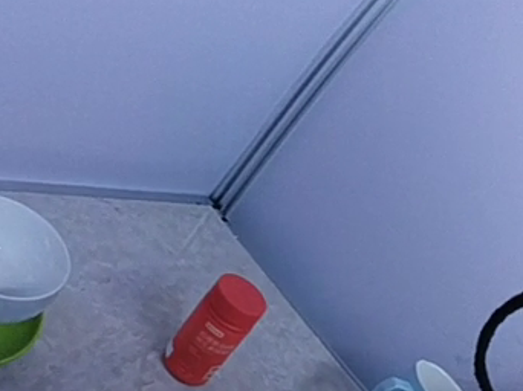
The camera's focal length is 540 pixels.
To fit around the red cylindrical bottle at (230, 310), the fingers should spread 0.050 meters.
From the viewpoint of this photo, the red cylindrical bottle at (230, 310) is 0.456 meters away.
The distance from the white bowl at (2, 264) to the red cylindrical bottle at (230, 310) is 0.203 meters.
